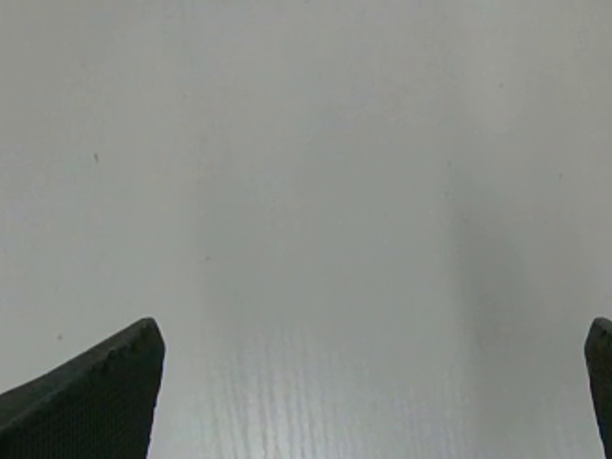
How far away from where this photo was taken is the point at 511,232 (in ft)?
0.892

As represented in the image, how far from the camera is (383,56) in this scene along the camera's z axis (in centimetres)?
30.2

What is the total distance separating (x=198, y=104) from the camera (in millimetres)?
323

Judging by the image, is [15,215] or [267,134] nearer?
[267,134]

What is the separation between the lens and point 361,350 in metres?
0.281

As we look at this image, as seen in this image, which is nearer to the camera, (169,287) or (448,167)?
(448,167)

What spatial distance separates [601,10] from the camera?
27.8 cm

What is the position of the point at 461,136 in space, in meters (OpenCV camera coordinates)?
(0.062, -0.037, 0.285)

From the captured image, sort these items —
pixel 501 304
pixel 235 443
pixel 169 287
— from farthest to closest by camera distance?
pixel 169 287 > pixel 235 443 > pixel 501 304

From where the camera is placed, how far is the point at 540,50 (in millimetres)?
282

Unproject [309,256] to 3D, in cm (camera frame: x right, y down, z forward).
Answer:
(0.2, 1.1, 29.5)

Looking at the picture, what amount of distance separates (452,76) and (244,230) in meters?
0.106

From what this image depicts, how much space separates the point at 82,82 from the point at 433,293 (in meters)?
0.189

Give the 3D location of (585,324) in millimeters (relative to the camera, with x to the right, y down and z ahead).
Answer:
(103, 35, 258)

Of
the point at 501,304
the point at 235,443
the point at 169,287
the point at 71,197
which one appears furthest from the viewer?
the point at 71,197

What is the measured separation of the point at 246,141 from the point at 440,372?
0.414ft

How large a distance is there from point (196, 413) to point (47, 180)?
0.419 ft

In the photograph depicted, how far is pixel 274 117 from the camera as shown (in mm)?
311

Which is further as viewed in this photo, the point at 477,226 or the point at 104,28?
the point at 104,28

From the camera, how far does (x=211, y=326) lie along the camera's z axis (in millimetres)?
301

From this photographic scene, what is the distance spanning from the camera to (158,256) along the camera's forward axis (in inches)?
12.39

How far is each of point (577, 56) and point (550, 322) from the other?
10.6cm

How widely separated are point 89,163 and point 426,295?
6.40 inches
